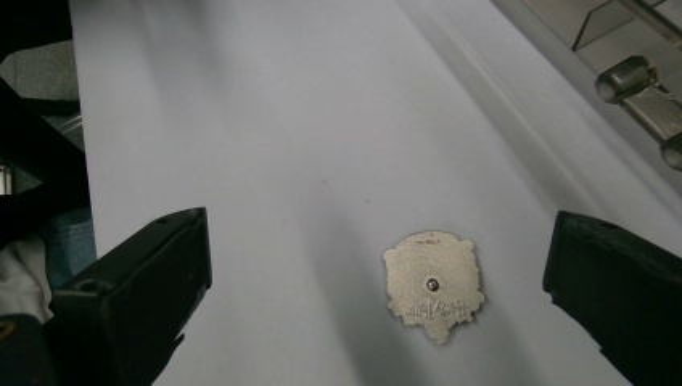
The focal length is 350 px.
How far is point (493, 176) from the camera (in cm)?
14.2
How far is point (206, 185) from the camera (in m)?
0.173
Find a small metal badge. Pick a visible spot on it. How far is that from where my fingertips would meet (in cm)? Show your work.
Where the fingertips would meet: at (367, 219), depth ≈ 11.2 cm
Small metal badge: at (431, 269), depth ≈ 13.4 cm
Forward = object depth - fingertip depth = 13.4 - 11.2 = 2.2 cm
Right of the fingertips ≈ 2.6 cm
Down from the fingertips ≈ 2.1 cm
Total distance = sqrt(forward^2 + right^2 + down^2) = sqrt(2.2^2 + 2.6^2 + 2.1^2) = 4.0 cm
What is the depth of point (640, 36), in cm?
9.3
